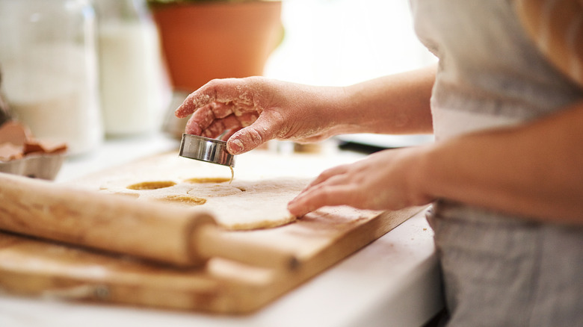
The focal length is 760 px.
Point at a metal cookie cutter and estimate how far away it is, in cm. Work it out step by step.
Pixel: (205, 150)
Edge pixels: (180, 142), (234, 158)
Apparent span = sqrt((234 - 180)^2 + (158 - 142)^2) = 56 px
True span: about 5.9 cm
Distance from the camera = focal length * true span / apparent span = 760 * 5.9 / 56 = 80.1 cm
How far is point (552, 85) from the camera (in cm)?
59.7
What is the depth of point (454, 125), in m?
0.641
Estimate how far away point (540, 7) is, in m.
0.564
